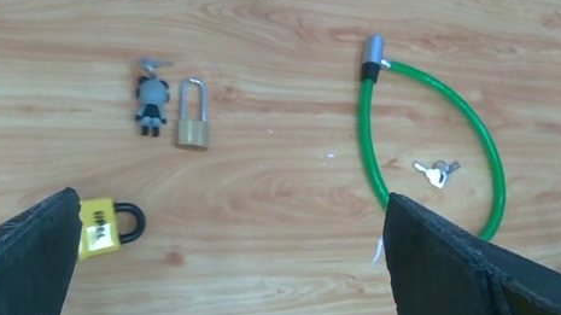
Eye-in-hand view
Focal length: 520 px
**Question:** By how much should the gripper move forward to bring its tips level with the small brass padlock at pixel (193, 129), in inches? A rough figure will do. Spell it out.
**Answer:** nine inches

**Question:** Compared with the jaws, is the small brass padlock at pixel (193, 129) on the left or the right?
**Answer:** left

